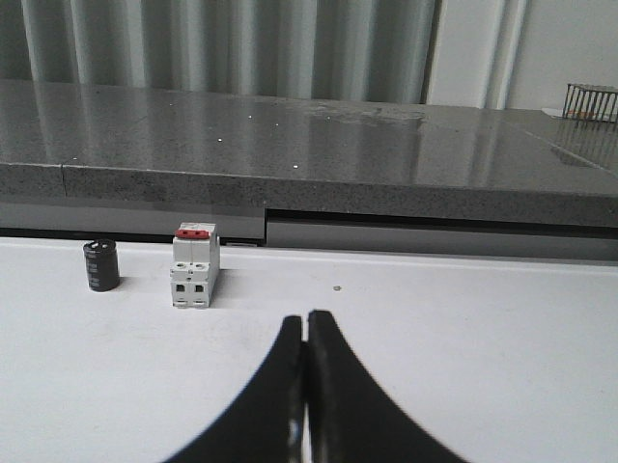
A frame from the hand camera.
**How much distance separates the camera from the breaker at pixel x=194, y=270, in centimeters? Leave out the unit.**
45.1

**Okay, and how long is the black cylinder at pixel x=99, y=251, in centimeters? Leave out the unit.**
5.3

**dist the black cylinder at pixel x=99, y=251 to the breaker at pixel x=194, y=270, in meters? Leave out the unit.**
0.100

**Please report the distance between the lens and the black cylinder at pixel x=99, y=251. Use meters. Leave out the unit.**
0.469

